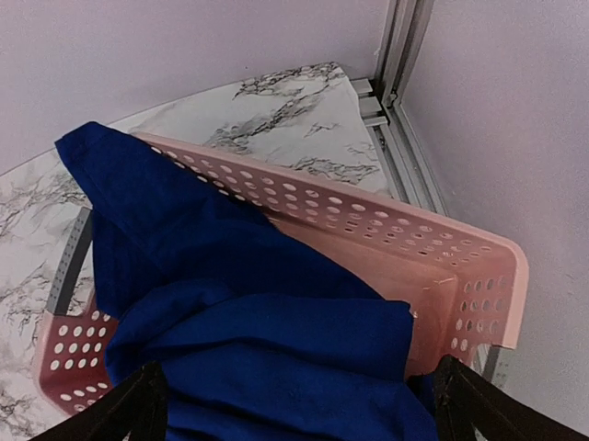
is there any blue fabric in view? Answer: Yes, there's dark blue fabric in view.
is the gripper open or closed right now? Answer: open
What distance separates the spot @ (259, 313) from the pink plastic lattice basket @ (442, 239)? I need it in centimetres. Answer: ~12.5 centimetres
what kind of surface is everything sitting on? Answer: white marble-look surface with grey veins
